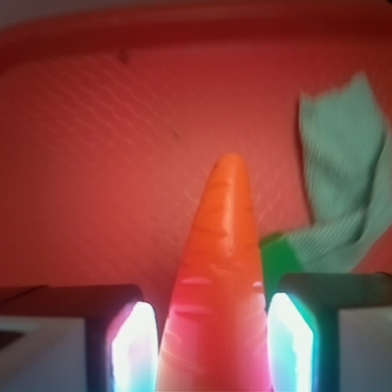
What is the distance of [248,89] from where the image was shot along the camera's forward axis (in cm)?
16.9

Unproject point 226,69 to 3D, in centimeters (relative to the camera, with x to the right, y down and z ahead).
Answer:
(1.9, -8.1, 17.1)

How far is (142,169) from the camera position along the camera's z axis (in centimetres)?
16.4

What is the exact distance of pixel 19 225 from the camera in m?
0.16

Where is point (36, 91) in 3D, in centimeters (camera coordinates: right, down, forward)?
(-10.4, -6.9, 17.2)

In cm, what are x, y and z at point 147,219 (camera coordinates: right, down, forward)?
(-2.9, 1.4, 16.0)

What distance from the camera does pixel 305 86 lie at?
16.8cm

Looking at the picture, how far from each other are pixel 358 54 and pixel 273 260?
0.15 metres

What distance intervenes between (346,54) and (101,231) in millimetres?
193

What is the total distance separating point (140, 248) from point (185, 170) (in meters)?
0.05

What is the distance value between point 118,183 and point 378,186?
15.7cm

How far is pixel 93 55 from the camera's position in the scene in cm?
17.4

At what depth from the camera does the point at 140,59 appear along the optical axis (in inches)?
6.83

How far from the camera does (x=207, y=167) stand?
0.536 feet

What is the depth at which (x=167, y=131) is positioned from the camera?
0.17 meters

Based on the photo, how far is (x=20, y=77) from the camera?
17.3 centimetres

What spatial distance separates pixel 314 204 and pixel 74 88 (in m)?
0.17

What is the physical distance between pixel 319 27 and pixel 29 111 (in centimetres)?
19.7
